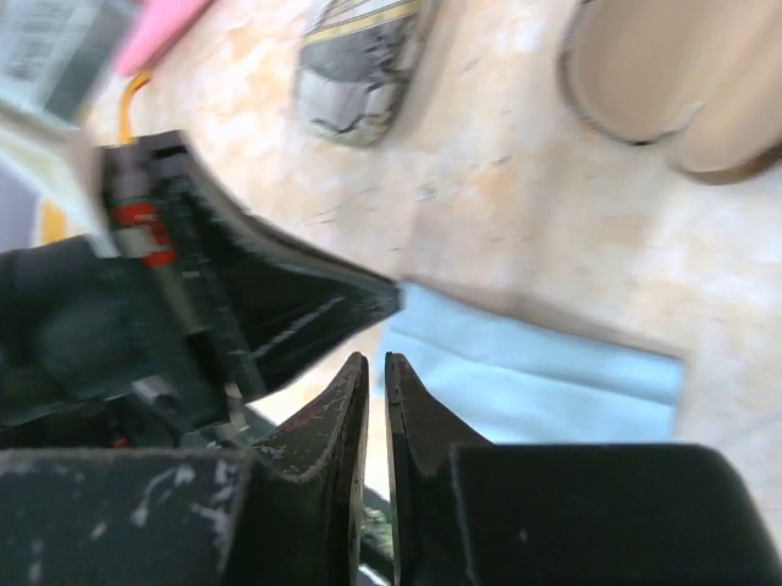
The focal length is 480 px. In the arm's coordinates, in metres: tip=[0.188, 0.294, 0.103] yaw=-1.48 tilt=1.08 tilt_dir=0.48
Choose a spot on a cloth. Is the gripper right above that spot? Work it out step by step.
Cloth: at (526, 383)
Where the gripper would land: (495, 353)
Offset right in the image ≈ 0.014 m
Offset up in the image ≈ -0.013 m
Image right, in the arm's axes = (cos(yaw), sin(yaw)) = (cos(-1.48), sin(-1.48)) = (0.091, -0.996)
Image up, in the arm's axes = (-sin(yaw), cos(yaw)) = (0.996, 0.091)
Move = offset right × image right + offset up × image up = 0.014 × (0.091, -0.996) + (-0.013) × (0.996, 0.091) = (-0.012, -0.015) m
Target = tip + move = (0.188, 0.294) + (-0.012, -0.015) = (0.176, 0.279) m
Distance to move = √((-0.012)² + (-0.015)²) = 0.019 m
Lined up (within 0.02 m)? 0.019 < 0.02, so yes
